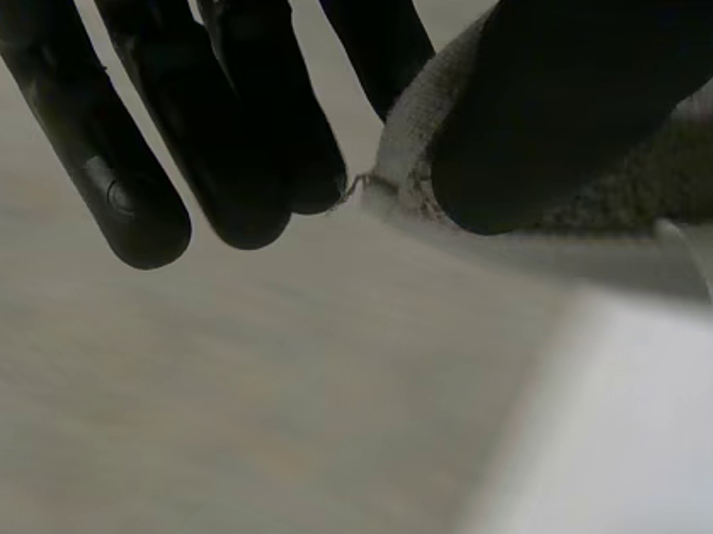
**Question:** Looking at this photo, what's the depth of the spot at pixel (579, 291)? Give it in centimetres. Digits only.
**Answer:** 53.1

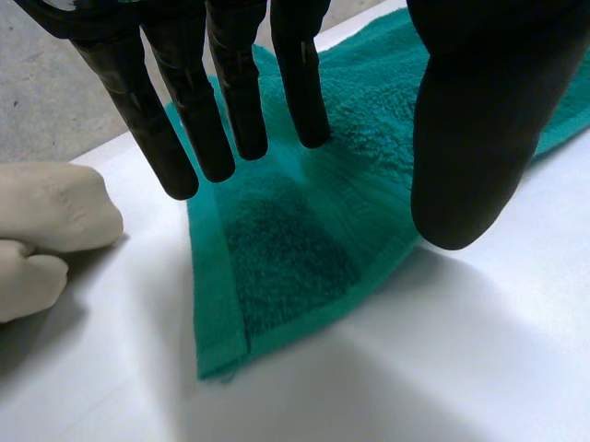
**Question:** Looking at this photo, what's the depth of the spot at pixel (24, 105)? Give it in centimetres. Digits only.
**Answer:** 51.4

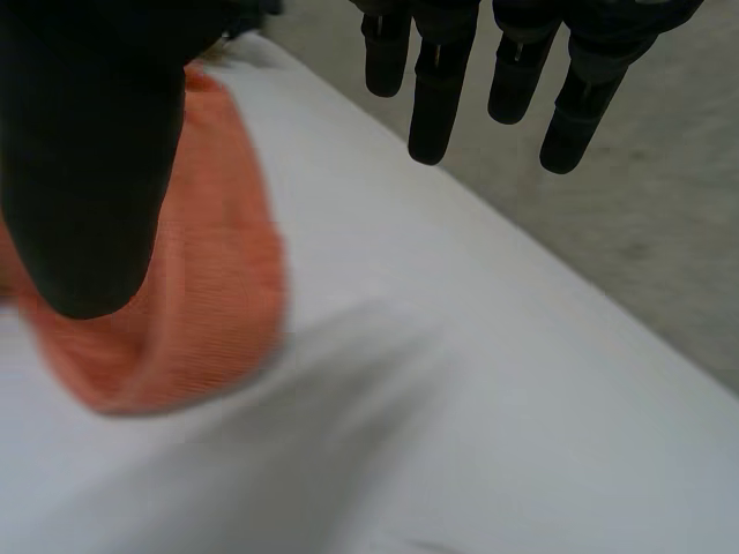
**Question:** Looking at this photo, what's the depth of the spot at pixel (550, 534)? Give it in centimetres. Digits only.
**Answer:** 26.4

